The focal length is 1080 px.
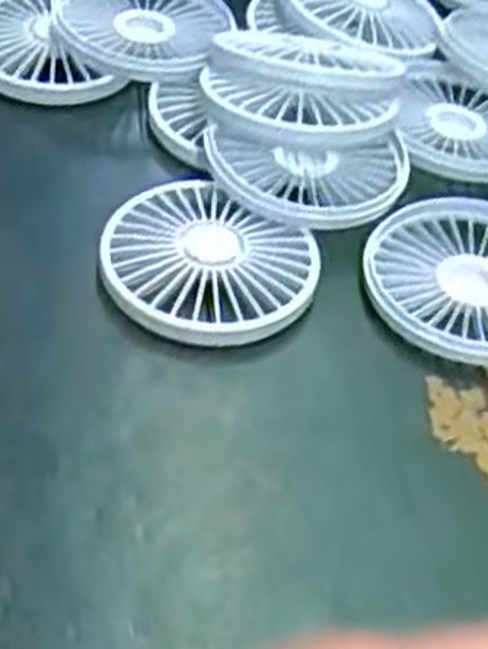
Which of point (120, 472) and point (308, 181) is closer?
point (120, 472)

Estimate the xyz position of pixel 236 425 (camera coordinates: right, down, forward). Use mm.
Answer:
(-3, 37, 394)

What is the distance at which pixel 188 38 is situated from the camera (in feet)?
1.76

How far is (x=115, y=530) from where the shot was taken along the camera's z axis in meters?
0.36

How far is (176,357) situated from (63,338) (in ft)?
0.15

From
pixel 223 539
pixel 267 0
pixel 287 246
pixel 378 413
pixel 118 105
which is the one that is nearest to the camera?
pixel 223 539

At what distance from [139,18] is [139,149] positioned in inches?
3.15

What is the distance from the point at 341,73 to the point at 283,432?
17.2cm

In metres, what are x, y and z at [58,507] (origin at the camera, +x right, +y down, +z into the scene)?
(-0.062, 0.062, 0.361)

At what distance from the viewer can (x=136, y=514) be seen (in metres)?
0.36

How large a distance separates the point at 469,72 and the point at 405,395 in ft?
0.73

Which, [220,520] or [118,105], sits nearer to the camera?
[220,520]

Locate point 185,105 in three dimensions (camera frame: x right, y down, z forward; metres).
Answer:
(-0.028, -0.105, 0.521)

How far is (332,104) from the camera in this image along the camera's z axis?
484mm

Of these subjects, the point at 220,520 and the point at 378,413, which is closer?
the point at 220,520

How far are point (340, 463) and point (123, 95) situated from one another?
0.24 metres

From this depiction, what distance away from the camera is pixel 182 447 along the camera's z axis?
38.4cm

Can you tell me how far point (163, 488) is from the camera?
37.1cm

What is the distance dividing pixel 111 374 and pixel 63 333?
3.0cm

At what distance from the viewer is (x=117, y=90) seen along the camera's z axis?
21.15 inches

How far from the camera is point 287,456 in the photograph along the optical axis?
1.275 feet

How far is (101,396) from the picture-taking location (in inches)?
15.54

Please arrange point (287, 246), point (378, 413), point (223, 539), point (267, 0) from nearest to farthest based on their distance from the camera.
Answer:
point (223, 539), point (378, 413), point (287, 246), point (267, 0)
